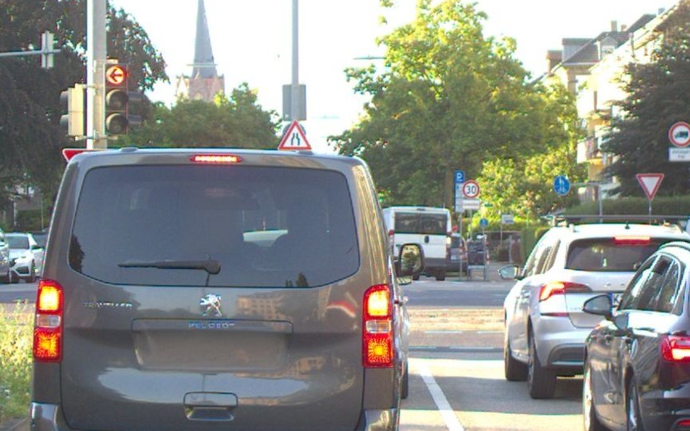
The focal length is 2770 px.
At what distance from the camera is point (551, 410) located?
2318cm

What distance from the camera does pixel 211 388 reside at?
43.7 ft

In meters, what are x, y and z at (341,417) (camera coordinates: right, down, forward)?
(-0.02, 0.97, 13.30)

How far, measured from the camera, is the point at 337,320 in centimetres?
1331

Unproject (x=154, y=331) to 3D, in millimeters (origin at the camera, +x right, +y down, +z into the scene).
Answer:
(-916, 555, 13312)

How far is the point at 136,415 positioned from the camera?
13347mm

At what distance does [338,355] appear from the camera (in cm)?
1335

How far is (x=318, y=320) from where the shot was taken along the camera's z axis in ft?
43.7

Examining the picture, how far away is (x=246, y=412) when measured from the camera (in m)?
13.3

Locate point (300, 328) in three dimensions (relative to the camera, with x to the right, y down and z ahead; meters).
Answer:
(-0.21, 0.54, 13.31)

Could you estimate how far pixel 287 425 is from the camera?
1331 cm

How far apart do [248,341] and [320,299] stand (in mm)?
397

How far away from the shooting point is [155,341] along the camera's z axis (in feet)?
43.6
